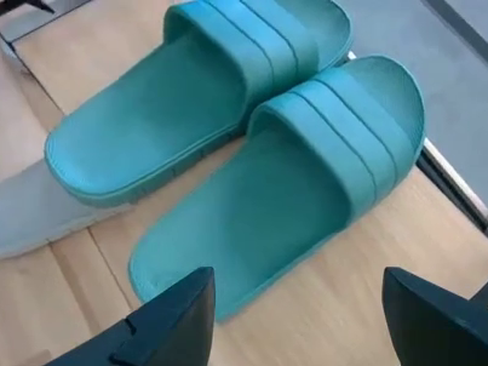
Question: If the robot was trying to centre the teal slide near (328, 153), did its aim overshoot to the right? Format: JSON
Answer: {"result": "no"}

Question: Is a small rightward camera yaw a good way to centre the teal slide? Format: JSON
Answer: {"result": "yes"}

